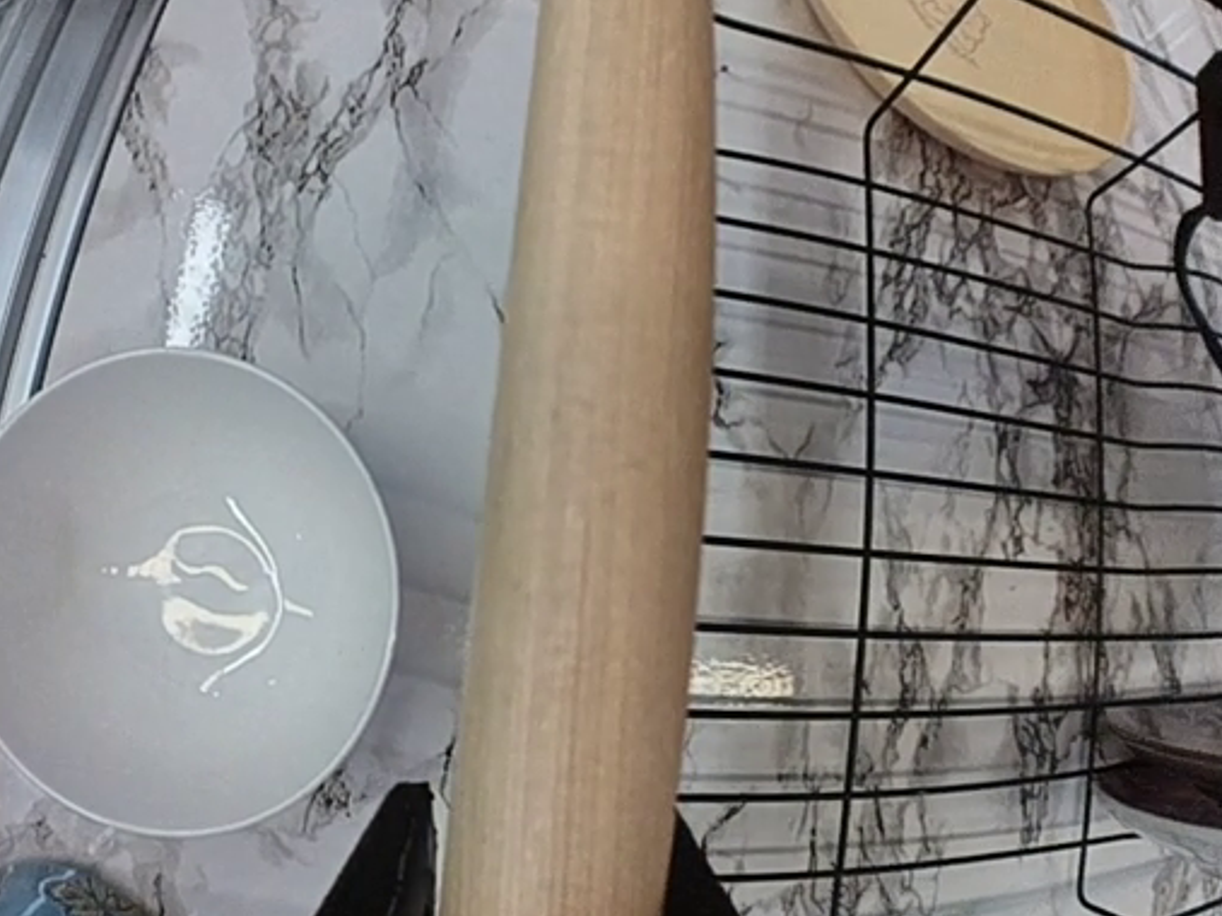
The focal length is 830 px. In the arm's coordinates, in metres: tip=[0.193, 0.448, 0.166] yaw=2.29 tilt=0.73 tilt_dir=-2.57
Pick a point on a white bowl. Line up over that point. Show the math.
White bowl: pixel (172, 591)
Where the gripper would land: (518, 809)
Offset right in the picture ≈ -0.083 m
Offset up in the picture ≈ 0.028 m
Picture right, in the arm's axes = (cos(yaw), sin(yaw)) = (cos(2.29), sin(2.29)) = (-0.659, 0.752)
Picture up, in the arm's axes = (-sin(yaw), cos(yaw)) = (-0.752, -0.659)
Move = offset right · picture right + offset up · picture up = -0.083 · (-0.659, 0.752) + 0.028 · (-0.752, -0.659) = (0.034, -0.081) m
New position = tip + move = (0.193, 0.448) + (0.034, -0.081) = (0.227, 0.367) m
Distance to move = √(0.034² + (-0.081)²) = 0.088 m
Lined up before the move (within 0.02 m)? 0.088 ≥ 0.02, so no
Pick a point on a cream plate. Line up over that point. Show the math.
Cream plate: pixel (885, 3)
Where the gripper would land: (518, 809)
Offset right in the picture ≈ 0.199 m
Offset up in the picture ≈ 0.285 m
Picture right, in the arm's axes = (cos(yaw), sin(yaw)) = (cos(2.29), sin(2.29)) = (-0.659, 0.752)
Picture up, in the arm's axes = (-sin(yaw), cos(yaw)) = (-0.752, -0.659)
Move = offset right · picture right + offset up · picture up = 0.199 · (-0.659, 0.752) + 0.285 · (-0.752, -0.659) = (-0.345, -0.038) m
New position = tip + move = (0.193, 0.448) + (-0.345, -0.038) = (-0.152, 0.410) m
Distance to move = √((-0.345)² + (-0.038)²) = 0.347 m
Lined up before the move (within 0.02 m)? 0.347 ≥ 0.02, so no
